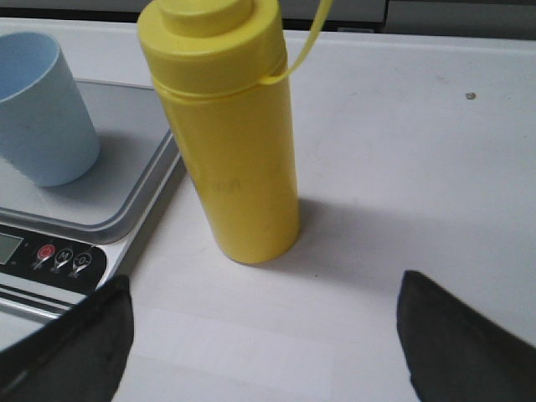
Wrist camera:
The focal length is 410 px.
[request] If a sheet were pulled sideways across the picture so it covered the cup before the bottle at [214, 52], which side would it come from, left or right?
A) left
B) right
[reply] A
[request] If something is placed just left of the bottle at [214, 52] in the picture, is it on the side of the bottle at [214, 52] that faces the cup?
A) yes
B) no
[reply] A
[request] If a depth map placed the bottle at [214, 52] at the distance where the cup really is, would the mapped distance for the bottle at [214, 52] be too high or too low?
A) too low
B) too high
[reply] B
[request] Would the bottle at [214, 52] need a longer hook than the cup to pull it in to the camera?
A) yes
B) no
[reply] B
